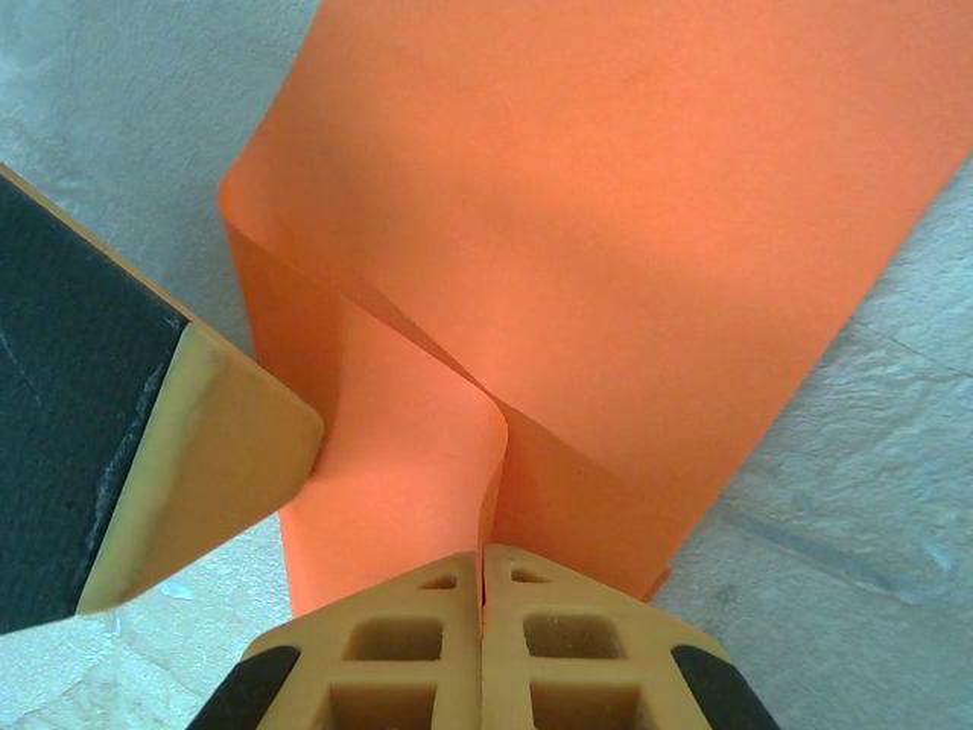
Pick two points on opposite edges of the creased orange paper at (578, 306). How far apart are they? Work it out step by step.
Actual size ≈ 9.8 cm
Opposite edges: (248, 306), (855, 306)
Apparent size = 855 − 248 = 607 px
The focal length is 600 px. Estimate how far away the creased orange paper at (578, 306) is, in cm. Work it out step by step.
Depth = focal length × actual size ÷ apparent size = 600 × 9.8 ÷ 607 = 9.7 cm
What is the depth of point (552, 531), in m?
0.091
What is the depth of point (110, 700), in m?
0.131
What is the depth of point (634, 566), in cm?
8.7
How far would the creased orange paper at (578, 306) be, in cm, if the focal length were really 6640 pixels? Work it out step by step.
Depth = focal length × actual size ÷ apparent size = 6640 × 9.8 ÷ 607 = 107.2 cm
